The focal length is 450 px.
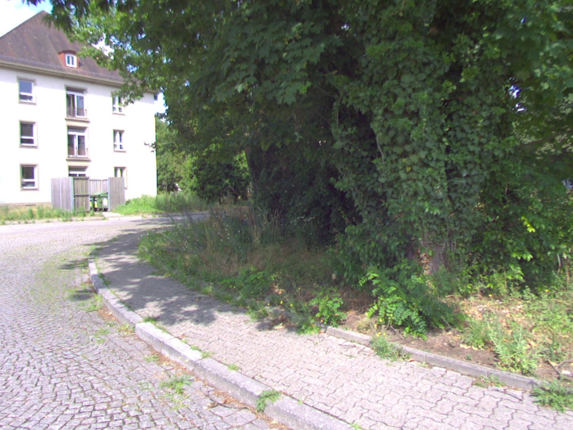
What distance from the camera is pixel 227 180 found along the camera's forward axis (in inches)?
1427

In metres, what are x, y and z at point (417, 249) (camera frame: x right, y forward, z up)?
(1.44, 5.10, -0.37)

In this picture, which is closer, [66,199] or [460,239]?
[460,239]

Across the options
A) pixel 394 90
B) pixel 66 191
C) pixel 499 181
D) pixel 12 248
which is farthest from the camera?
pixel 66 191

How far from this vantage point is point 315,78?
4535 mm

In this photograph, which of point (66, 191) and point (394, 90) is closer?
point (394, 90)

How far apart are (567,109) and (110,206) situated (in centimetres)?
3074

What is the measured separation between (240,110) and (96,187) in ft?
93.6

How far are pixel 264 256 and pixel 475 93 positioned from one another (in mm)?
4285

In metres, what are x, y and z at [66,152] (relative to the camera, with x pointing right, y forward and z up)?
(-19.55, 38.95, 5.40)

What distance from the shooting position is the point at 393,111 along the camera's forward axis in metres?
4.67

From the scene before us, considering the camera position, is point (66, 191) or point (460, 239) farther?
point (66, 191)

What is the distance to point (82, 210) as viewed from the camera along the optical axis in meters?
29.5

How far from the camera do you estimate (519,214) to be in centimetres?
547

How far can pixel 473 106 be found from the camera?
487 centimetres

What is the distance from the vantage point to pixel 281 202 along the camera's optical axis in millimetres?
11482

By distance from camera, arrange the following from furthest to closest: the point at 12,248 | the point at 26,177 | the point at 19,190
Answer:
the point at 26,177
the point at 19,190
the point at 12,248

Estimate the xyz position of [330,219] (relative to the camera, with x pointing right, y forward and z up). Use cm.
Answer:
(94, 978, -10)

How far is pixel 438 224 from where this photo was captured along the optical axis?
5.00 meters

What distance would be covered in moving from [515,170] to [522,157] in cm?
47

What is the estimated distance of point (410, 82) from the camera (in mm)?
4548

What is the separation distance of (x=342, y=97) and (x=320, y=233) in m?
5.17

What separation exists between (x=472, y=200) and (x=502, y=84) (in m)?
1.24
